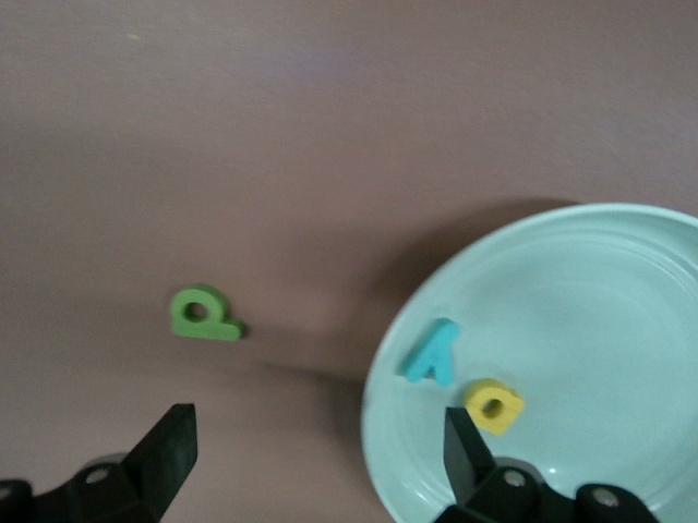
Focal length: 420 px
### How far from the camera would you say point [469, 263] is, in mm?
In this image, the depth of point [469, 263] is roughly 179 millimeters.

### Tell me the distance from the viewpoint to point [522, 27]. (Unit: mm)
The picture puts point [522, 27] at a depth of 173 millimeters.

### How far is point [233, 276] from where the picture was taken, in mm?
Point [233, 276] is at a depth of 198 millimeters.

### I need the actual distance from point [233, 276] to point [549, 60], not the on-screen one. (Unit: mm)
A string stretched from point [233, 276] to point [549, 60] would measure 168 millimeters.

### How far is point [469, 263] from point [522, 27], in mm?
The actual distance between point [469, 263] and point [522, 27] is close to 100 millimeters.

### Find the depth of point [549, 60]. (Unit: mm)
The distance from the camera to point [549, 60] is 176 millimeters.

### Based on this photo, what's the distance between point [215, 207] and point [61, 220], in mm?
Point [61, 220] lies at a distance from point [215, 207] of about 71 millimeters.

### Give me the range from the camera to point [213, 352]. (Unit: mm)
The distance between the lens and point [213, 352] is 208 millimeters.

